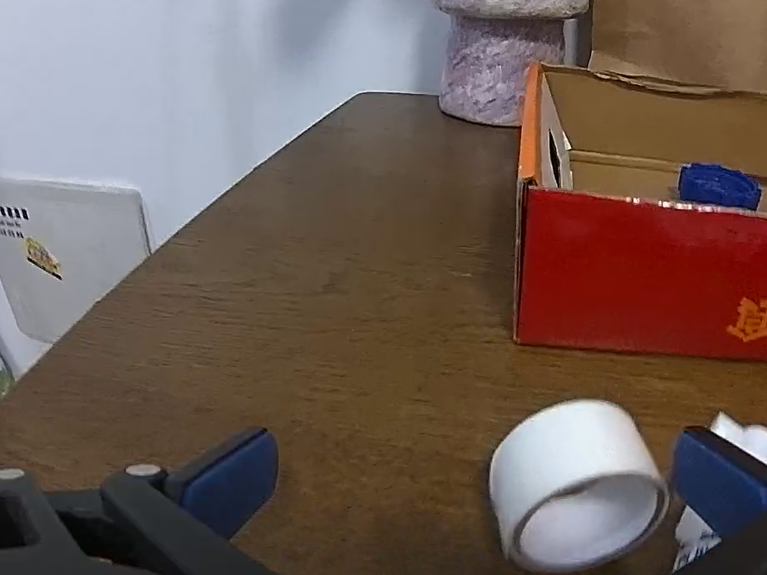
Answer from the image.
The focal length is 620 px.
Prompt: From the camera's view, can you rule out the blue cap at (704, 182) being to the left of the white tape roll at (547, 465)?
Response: yes

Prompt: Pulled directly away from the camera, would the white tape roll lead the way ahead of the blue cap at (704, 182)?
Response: no

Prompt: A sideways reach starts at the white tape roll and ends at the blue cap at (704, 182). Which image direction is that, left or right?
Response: right

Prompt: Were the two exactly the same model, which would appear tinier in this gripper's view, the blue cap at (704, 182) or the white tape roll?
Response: the blue cap

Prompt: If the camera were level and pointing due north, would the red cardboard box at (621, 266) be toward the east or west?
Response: east

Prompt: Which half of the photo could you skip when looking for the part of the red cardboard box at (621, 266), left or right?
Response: left

